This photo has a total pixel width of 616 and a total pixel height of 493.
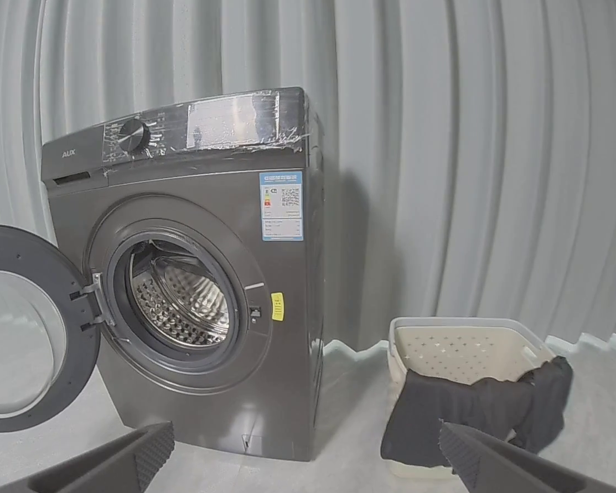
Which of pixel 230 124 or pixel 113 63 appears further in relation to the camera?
pixel 113 63

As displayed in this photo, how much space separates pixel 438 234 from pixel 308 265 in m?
0.65

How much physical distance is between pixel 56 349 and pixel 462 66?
4.656ft

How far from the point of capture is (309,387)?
0.55 m

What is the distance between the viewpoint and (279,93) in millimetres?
418

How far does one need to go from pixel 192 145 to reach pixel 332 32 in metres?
0.77

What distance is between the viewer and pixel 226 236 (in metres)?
0.49

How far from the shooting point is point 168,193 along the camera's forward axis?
474mm

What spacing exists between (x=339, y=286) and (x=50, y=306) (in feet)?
3.04

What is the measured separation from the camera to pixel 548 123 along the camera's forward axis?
2.749 feet

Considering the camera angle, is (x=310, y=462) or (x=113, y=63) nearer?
(x=310, y=462)

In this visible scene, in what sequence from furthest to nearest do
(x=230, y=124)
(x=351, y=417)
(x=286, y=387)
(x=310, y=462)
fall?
(x=351, y=417)
(x=310, y=462)
(x=286, y=387)
(x=230, y=124)

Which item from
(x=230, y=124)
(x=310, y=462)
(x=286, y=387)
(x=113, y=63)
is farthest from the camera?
(x=113, y=63)

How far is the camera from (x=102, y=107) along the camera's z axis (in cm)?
93.5

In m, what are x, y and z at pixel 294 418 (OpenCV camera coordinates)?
(-0.029, 0.383, 0.575)

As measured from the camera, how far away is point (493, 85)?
80.9cm

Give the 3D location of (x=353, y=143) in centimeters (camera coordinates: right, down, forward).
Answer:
(15.5, -35.1, 95.4)

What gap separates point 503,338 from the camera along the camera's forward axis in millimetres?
675

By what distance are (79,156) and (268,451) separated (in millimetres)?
807

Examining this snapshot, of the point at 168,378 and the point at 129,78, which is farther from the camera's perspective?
the point at 129,78

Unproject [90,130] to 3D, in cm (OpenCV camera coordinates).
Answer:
(-42.0, -23.9, 46.5)

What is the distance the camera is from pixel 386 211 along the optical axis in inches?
39.16

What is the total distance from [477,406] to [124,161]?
2.586 ft
